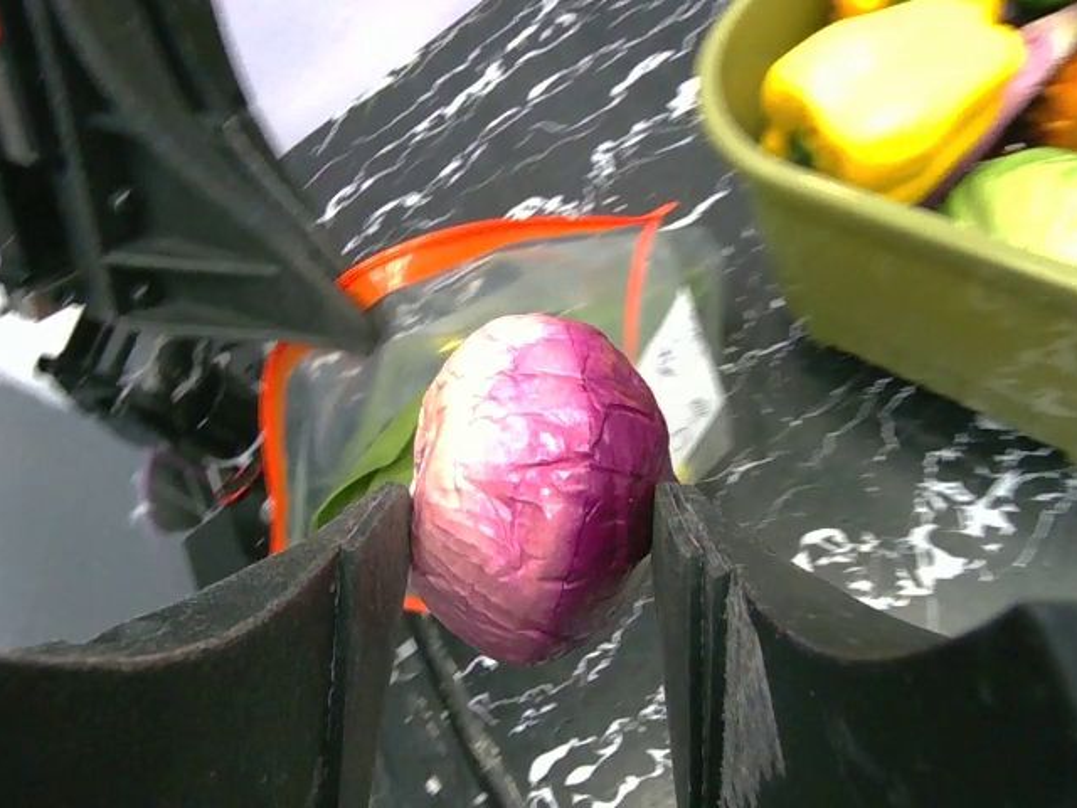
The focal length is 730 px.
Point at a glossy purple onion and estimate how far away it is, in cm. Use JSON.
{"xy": [541, 433], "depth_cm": 13.0}
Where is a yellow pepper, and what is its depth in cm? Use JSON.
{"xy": [884, 91], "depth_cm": 26.8}
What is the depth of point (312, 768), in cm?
8.9
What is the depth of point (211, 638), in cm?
6.9
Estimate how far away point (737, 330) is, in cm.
44.3
